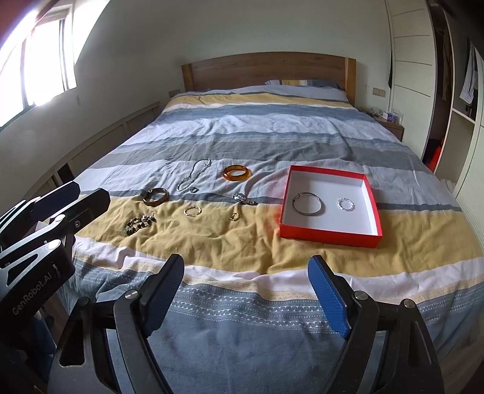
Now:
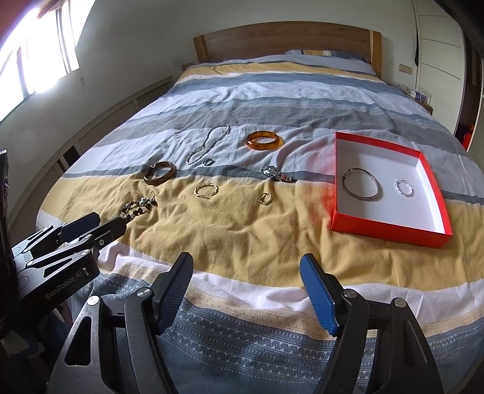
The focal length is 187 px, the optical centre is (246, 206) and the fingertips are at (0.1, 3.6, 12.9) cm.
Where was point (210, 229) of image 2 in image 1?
[196, 236]
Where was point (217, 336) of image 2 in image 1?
[202, 298]
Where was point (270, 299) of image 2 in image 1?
[235, 276]
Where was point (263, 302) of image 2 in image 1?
[231, 279]
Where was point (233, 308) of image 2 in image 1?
[211, 281]
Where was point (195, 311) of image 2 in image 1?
[188, 286]
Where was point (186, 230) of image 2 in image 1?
[179, 237]
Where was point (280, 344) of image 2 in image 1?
[241, 298]
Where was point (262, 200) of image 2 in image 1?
[232, 217]
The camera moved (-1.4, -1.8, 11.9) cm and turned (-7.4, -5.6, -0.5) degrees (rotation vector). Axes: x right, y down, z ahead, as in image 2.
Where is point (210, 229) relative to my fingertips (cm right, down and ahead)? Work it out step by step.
Match in image 1: (196, 236)
Lens distortion: too large to triangulate
Depth by eye: about 24.0 cm
Right of the camera: about -4.8 cm
Down from the camera: about 3.0 cm
From the fingertips = (right, down, depth) - fingertips = (-4.8, 3.0, 24.0) - (0.1, 3.6, 12.9) = (-4.9, -0.6, 11.1) cm
Between the fingers? no
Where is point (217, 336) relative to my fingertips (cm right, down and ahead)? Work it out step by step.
Match in image 1: (202, 298)
Lens distortion: too large to triangulate
Depth by eye: about 13.0 cm
Right of the camera: about -2.4 cm
Down from the camera: about 11.1 cm
From the fingertips = (right, down, depth) - fingertips = (-2.4, 11.1, 13.0) - (0.1, 3.6, 12.9) = (-2.5, 7.5, 0.1) cm
Between the fingers? no
